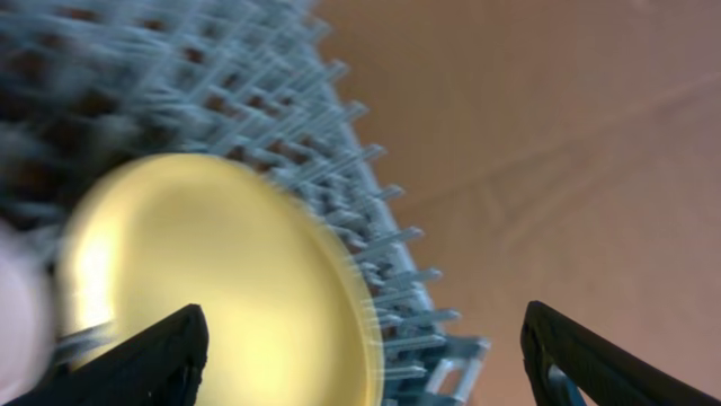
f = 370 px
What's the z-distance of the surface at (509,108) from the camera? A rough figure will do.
44 cm
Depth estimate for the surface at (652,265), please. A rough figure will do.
40 cm
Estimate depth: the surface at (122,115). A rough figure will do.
29 cm
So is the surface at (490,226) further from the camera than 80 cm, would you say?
no
